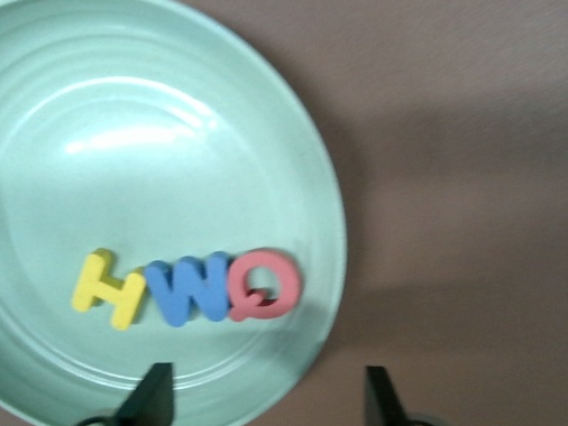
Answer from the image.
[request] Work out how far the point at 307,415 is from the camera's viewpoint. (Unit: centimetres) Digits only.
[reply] 22.0
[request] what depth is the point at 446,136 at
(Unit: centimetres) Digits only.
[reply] 18.5
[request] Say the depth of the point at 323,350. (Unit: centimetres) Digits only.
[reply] 21.1
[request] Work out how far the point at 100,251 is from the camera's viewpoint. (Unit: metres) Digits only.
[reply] 0.204
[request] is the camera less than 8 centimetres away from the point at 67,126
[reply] No
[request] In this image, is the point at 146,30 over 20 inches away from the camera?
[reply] No
